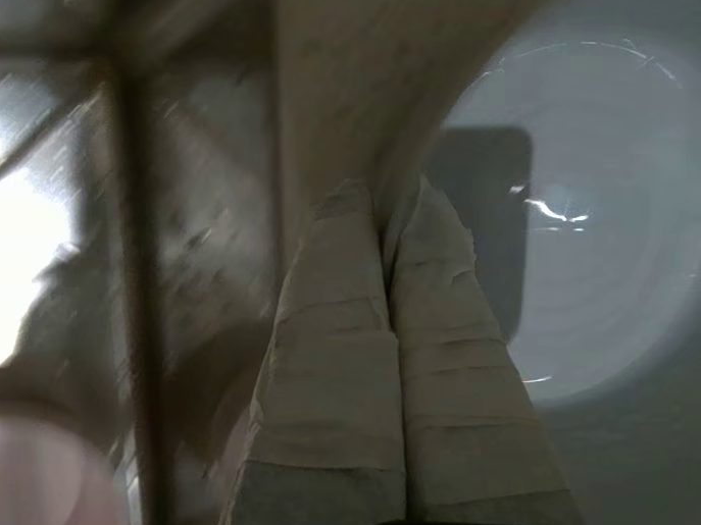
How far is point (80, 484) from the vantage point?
1.088ft

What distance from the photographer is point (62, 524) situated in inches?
12.98

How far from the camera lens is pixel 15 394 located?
32.9 cm

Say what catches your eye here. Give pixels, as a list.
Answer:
- white counter (349, 29)
- pale grey-blue bowl (676, 244)

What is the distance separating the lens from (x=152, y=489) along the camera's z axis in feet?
1.164

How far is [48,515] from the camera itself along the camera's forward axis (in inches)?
12.92
